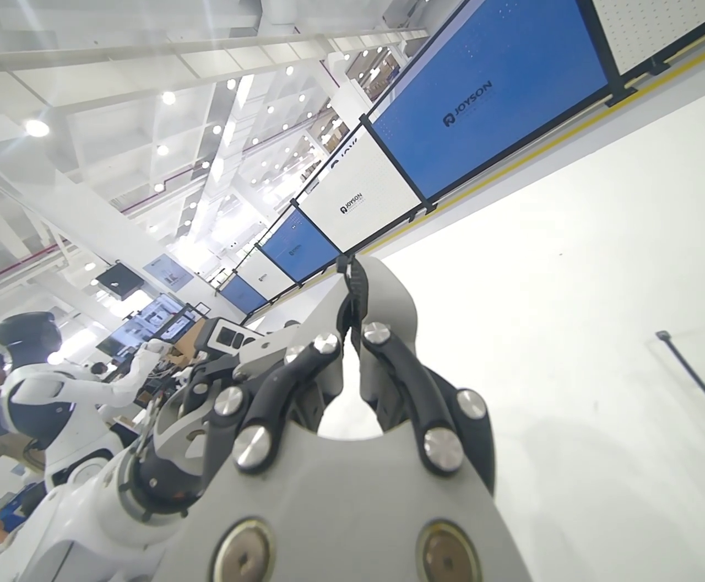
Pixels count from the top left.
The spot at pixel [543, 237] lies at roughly 0.33 meters from the camera.
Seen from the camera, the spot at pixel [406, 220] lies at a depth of 2.67 meters.
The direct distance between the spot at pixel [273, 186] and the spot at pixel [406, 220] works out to 5.47 meters.
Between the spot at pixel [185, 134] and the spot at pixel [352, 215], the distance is 5.90 meters.
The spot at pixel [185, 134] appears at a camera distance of 5.98 meters.
